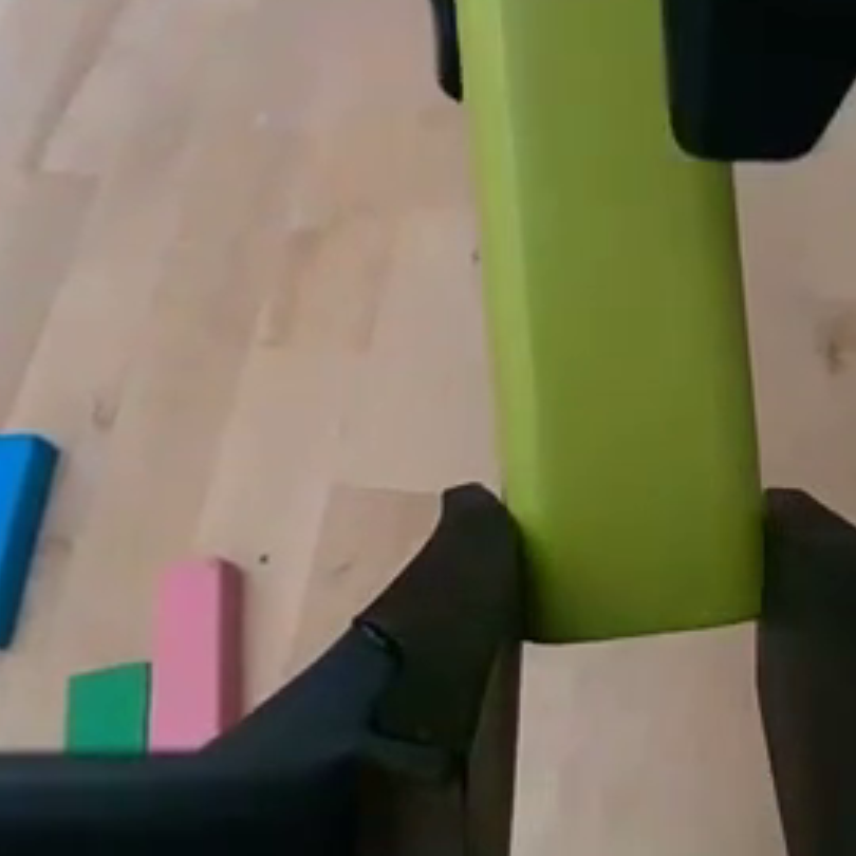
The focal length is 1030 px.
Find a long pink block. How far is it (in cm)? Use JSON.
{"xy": [194, 689], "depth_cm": 31.6}
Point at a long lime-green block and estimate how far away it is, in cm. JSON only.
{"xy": [610, 229], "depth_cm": 9.7}
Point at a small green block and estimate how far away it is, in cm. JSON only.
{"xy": [109, 692], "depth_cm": 32.3}
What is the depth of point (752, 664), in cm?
9.1
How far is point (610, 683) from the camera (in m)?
0.30
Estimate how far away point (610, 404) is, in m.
0.10
